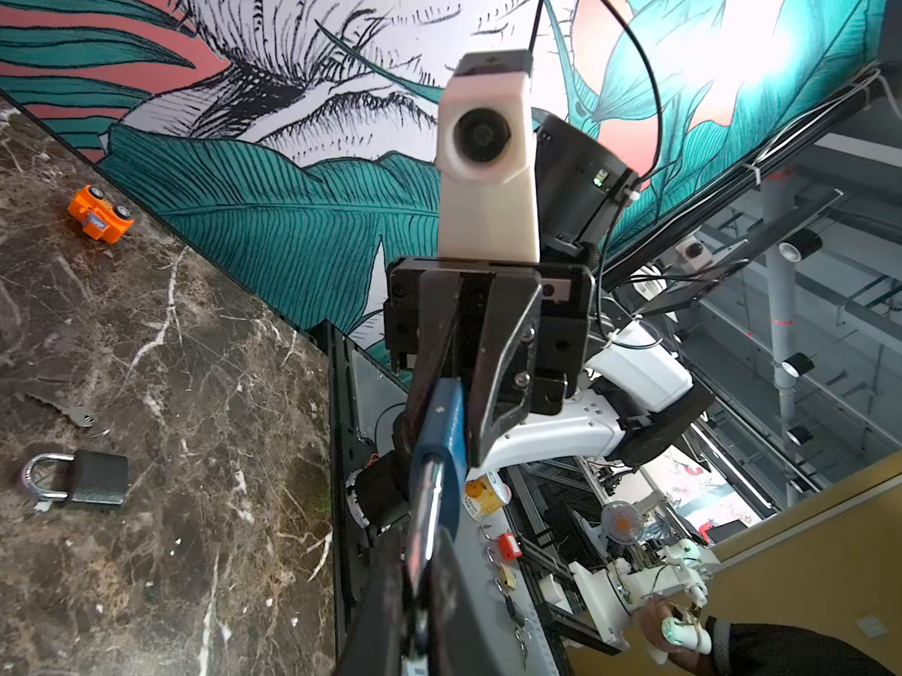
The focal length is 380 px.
Suppose a toy car drives from the orange toy car straight to the photo's right side. Does it have to cross the middle of the photo? -> yes
Is the claim 'the orange toy car is not on the right side of the photo' correct? -> yes
Which of the orange toy car or the silver key at pixel (x=77, y=413) survives longer if the picture is cropped downward from its top? -> the silver key
